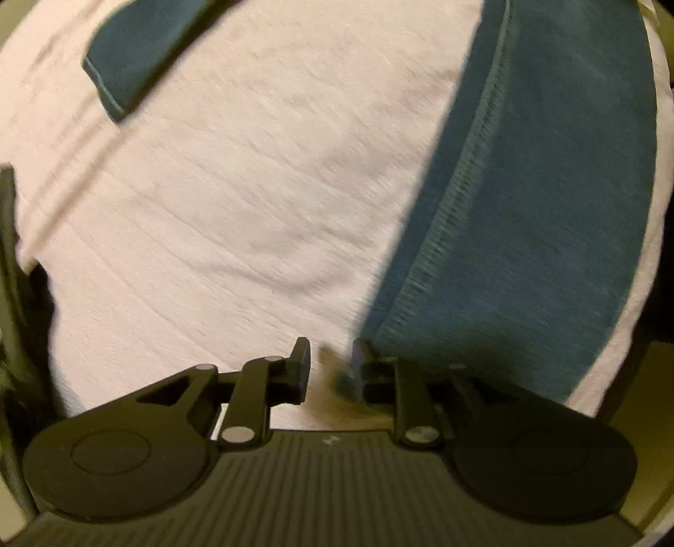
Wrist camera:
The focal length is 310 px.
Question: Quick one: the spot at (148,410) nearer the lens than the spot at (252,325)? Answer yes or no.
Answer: yes

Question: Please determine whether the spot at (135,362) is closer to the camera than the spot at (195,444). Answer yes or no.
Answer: no

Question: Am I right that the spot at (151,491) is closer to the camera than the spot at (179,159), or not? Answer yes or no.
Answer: yes

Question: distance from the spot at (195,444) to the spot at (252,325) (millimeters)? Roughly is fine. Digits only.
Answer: 156

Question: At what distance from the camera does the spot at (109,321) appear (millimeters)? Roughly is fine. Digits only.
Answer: 228

